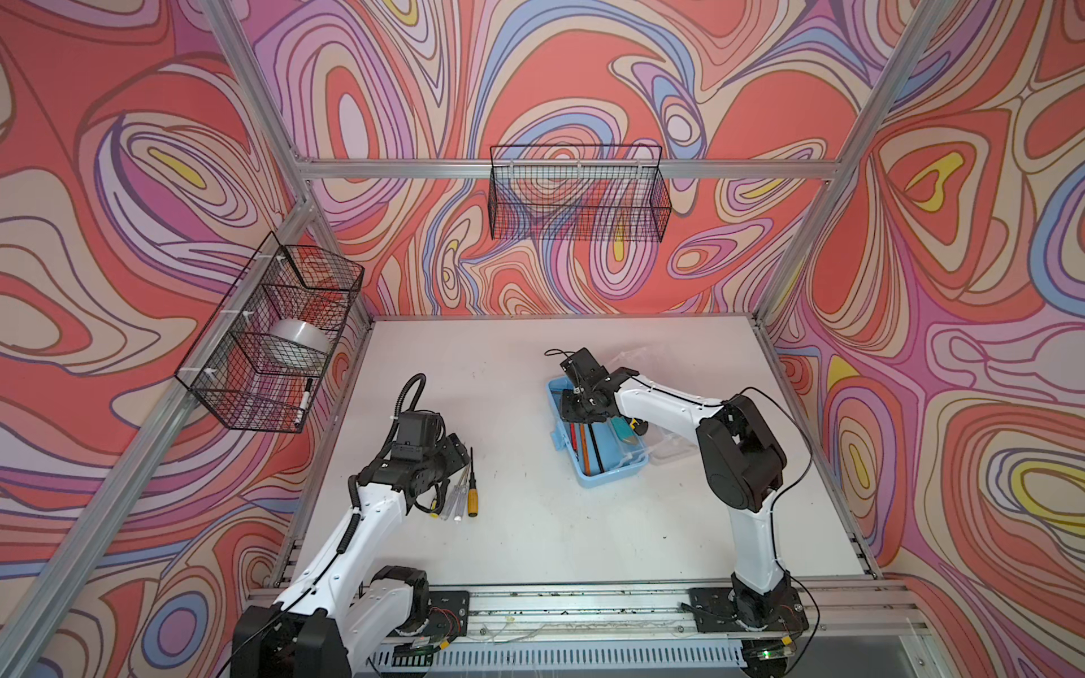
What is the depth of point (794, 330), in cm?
112.8
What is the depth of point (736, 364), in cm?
113.2
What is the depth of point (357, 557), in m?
0.473
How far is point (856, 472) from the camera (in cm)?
90.0
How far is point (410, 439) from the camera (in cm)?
64.9
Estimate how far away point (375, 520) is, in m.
0.516
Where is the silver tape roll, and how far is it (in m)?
(297, 344), 0.712 m
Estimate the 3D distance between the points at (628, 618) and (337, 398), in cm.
87.0
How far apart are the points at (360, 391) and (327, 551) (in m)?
0.677
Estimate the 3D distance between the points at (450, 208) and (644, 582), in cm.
93.4
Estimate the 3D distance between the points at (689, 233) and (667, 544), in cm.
74.6
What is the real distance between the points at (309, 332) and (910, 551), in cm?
117.5
